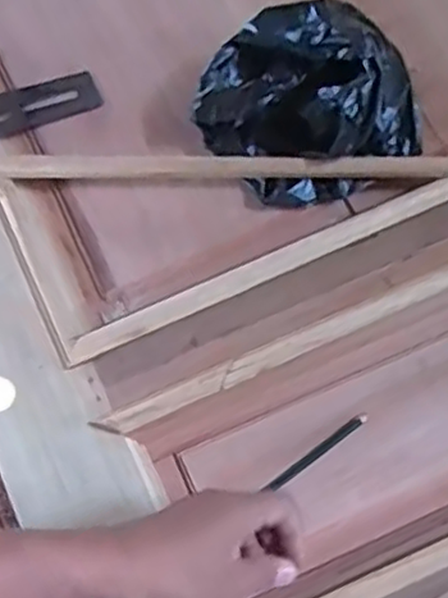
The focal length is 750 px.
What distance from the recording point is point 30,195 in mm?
754

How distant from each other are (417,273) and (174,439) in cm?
27.3

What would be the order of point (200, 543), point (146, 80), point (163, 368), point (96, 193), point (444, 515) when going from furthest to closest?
point (146, 80) > point (96, 193) > point (163, 368) > point (444, 515) > point (200, 543)

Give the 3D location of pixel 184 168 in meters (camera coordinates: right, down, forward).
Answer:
(-0.036, -0.119, 0.730)

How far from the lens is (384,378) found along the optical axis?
66.4cm

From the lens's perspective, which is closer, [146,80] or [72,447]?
[72,447]

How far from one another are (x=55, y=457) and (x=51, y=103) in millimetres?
366

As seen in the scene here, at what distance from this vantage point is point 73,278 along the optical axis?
73.4 cm

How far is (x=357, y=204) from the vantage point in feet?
2.423

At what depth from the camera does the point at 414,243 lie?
709 mm

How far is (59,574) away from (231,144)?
453 mm

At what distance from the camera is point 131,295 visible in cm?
71.6

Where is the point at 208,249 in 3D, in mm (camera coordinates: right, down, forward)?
(-15, -45, 729)

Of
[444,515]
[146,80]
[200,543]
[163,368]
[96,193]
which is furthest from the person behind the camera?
[146,80]

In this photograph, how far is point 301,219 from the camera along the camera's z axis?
0.738 m

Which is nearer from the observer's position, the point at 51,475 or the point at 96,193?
the point at 51,475

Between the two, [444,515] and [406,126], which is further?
[406,126]

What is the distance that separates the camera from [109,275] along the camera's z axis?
28.56 inches

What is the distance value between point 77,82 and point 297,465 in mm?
454

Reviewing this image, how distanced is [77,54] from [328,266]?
1.271ft

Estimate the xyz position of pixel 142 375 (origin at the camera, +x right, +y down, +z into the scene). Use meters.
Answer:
(-0.073, 0.070, 0.672)

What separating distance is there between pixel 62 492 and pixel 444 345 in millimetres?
364

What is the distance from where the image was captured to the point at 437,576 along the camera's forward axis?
1.906ft
